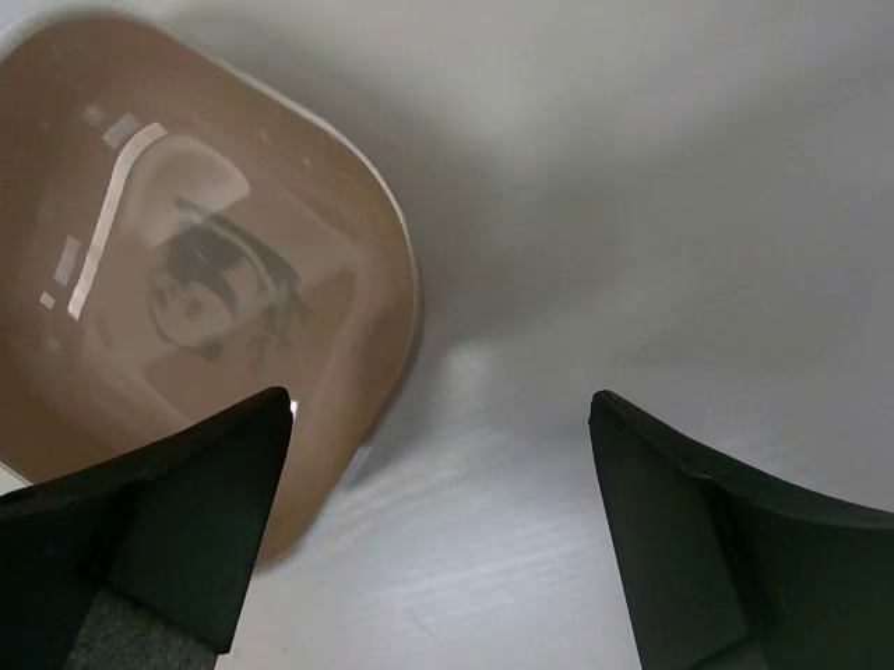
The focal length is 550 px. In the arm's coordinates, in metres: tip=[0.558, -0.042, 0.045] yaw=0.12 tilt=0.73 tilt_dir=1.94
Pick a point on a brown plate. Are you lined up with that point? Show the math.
Brown plate: at (206, 251)
Going straight down, the gripper lands at: (457, 379)
Error right in the picture ≈ -0.083 m
Error up in the picture ≈ 0.039 m
Picture right, in the arm's axes = (cos(yaw), sin(yaw)) = (cos(0.12), sin(0.12)) = (0.993, 0.120)
Picture up, in the arm's axes = (-sin(yaw), cos(yaw)) = (-0.120, 0.993)
Move = error right × picture right + error up × picture up = -0.083 × (0.993, 0.120) + 0.039 × (-0.120, 0.993) = (-0.087, 0.029) m
New position = tip + move = (0.558, -0.042) + (-0.087, 0.029) = (0.471, -0.013) m
Distance to move = √((-0.087)² + 0.029²) = 0.092 m
Lined up (within 0.02 m)? 0.092 ≥ 0.02, so no
